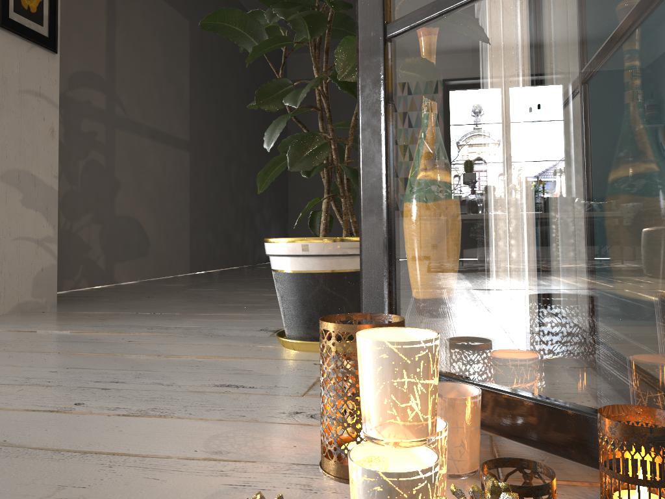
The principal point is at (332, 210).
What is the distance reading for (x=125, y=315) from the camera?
2267mm

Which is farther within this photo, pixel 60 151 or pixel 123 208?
pixel 123 208

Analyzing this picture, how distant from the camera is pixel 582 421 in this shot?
70 cm

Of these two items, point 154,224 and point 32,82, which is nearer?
point 32,82

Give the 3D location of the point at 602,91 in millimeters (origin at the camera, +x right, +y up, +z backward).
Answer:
(327, 143, -695)

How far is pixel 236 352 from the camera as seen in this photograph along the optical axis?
4.88ft

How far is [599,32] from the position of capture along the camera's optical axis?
700 mm

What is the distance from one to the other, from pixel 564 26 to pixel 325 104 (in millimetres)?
905

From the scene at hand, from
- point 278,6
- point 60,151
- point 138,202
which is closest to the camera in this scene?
point 278,6

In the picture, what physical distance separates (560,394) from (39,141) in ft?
8.27

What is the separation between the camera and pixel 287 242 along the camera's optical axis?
4.84ft

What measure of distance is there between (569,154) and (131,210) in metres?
3.85

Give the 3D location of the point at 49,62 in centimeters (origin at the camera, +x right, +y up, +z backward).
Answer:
(-132, 68, -267)

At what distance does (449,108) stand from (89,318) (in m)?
1.79

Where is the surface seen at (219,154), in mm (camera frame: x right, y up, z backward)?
(-1144, 557, -5800)

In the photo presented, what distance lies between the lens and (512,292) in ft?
2.62

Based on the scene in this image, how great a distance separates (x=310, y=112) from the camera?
27.3ft

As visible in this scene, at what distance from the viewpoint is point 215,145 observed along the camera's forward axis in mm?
5707

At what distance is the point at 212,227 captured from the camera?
5579mm

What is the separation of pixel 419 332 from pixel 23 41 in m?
2.55

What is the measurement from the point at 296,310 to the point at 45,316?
4.29 ft

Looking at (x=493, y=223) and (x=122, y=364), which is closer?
(x=493, y=223)

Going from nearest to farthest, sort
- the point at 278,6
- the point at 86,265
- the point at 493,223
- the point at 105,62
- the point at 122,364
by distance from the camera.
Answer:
the point at 493,223 < the point at 122,364 < the point at 278,6 < the point at 86,265 < the point at 105,62
